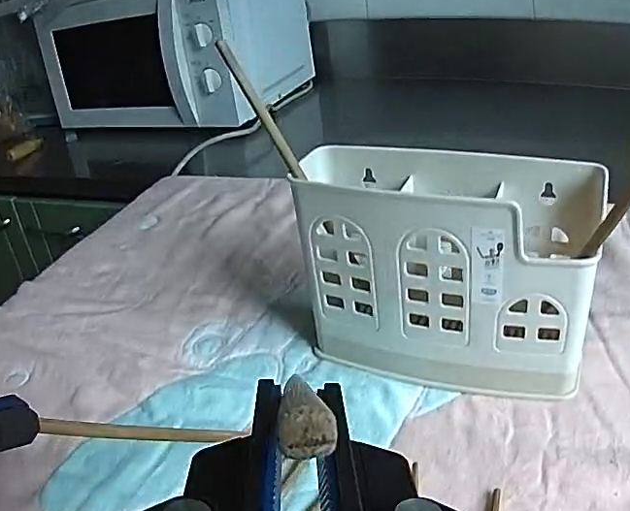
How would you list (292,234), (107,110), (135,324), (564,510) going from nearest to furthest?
(564,510) < (135,324) < (292,234) < (107,110)

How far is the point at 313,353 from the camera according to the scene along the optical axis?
44.7 cm

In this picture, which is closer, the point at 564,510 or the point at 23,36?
the point at 564,510

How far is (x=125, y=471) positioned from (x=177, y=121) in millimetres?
733

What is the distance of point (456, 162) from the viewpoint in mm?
379

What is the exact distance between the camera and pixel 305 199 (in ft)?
1.230

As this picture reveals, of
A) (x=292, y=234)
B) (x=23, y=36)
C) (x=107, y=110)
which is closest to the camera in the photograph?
(x=292, y=234)

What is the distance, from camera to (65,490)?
1.146 ft

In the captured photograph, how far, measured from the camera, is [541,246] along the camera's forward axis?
0.374 meters

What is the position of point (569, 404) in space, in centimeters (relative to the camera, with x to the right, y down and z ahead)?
(16.9, 9.9, 36.3)

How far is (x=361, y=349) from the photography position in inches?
16.42

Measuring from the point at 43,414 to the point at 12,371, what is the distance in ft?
0.249

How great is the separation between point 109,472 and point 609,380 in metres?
0.345

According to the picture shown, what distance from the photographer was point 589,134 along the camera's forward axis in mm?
799

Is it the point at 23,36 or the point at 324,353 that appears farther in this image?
the point at 23,36

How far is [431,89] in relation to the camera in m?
1.054

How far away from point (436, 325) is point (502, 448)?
0.089 metres

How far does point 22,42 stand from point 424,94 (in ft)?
2.861

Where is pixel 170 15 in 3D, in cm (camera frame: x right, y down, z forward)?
(-22.4, -37.7, 86.4)

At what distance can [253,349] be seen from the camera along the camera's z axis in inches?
18.11

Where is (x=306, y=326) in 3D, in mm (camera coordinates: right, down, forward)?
(-7, 57, 476)

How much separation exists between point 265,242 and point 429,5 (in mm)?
715
